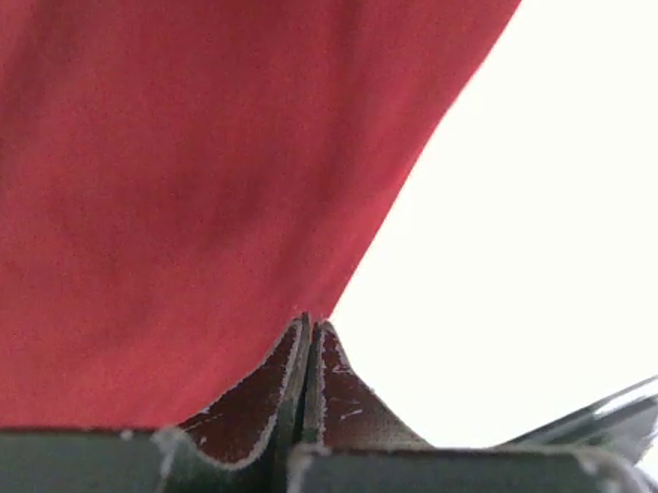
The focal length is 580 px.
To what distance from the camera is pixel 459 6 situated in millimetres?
215

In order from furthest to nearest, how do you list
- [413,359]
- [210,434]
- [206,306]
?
[413,359] > [206,306] > [210,434]

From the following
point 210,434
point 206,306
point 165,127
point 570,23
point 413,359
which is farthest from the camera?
point 413,359

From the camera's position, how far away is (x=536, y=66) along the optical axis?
0.247m

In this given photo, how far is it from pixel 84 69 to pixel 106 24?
14 millimetres

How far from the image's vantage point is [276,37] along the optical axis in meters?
0.184

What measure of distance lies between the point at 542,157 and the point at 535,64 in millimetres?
46

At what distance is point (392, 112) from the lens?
219mm

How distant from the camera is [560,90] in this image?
0.851 ft

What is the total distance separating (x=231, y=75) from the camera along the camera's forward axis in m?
0.182

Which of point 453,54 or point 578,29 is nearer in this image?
point 453,54

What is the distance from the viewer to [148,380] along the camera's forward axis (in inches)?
8.39

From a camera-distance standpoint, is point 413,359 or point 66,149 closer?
point 66,149

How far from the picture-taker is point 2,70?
0.152m

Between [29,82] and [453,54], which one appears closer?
[29,82]

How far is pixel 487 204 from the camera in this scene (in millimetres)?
267

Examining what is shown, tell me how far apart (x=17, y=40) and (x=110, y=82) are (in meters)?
0.025

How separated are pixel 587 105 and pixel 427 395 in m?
0.164

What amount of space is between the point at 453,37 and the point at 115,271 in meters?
0.147

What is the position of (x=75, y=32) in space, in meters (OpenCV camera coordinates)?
(-0.068, -0.057, 0.157)

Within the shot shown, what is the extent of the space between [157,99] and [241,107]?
27mm

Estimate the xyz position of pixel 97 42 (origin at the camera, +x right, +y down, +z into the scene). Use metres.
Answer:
(-0.063, -0.056, 0.160)

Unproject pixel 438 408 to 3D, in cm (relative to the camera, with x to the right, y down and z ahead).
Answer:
(6.0, 8.8, 31.4)
